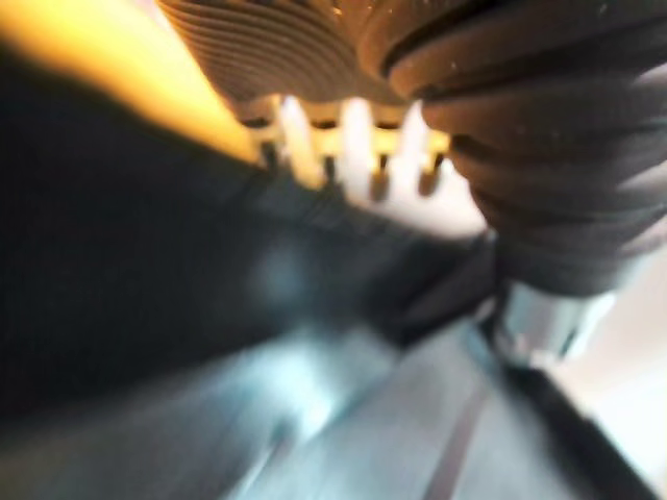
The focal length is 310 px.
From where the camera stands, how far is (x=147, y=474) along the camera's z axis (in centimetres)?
6.8

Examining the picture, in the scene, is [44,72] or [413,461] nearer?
[44,72]

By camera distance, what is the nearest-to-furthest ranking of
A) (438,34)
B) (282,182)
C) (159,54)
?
(438,34) → (159,54) → (282,182)

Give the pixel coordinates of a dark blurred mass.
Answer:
(157,261)

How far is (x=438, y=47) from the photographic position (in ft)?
0.22

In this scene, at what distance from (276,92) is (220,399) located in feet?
0.28

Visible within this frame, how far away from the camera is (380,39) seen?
77mm

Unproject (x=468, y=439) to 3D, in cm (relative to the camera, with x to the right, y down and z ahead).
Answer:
(4.9, 6.9, 12.3)

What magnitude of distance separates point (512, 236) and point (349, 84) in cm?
5.0

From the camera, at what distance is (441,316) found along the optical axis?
15.9 centimetres

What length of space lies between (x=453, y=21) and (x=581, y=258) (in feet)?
0.18

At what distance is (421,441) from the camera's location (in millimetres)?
115

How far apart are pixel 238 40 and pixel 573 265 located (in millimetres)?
84

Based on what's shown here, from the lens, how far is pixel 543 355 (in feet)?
0.33

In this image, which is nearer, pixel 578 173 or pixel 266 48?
pixel 578 173

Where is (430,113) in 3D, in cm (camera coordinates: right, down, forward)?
(1.7, -2.8, 6.0)

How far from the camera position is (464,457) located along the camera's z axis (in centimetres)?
11.6

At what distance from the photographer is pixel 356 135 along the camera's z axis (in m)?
0.16
